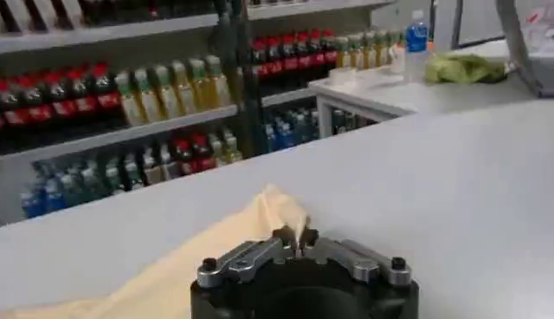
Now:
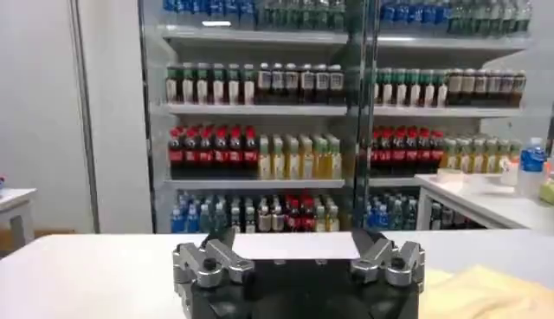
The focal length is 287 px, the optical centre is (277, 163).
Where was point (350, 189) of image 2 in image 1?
[244, 114]
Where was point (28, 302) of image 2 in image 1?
out of view
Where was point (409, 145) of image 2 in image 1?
[299, 50]
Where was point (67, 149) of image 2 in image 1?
out of view
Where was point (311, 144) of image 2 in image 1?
[184, 70]
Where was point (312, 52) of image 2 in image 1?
out of view
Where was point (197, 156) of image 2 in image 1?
[27, 116]
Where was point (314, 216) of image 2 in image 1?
[212, 154]
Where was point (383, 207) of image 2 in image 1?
[286, 126]
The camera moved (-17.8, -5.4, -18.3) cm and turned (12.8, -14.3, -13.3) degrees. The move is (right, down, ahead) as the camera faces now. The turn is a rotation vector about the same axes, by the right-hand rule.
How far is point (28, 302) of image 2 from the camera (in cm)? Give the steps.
Same point in image 1: out of view, so can't triangulate
Depth by eye ~ 42.7 cm
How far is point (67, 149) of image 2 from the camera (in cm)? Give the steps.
Same point in image 1: out of view, so can't triangulate
Depth by eye ~ 189.0 cm
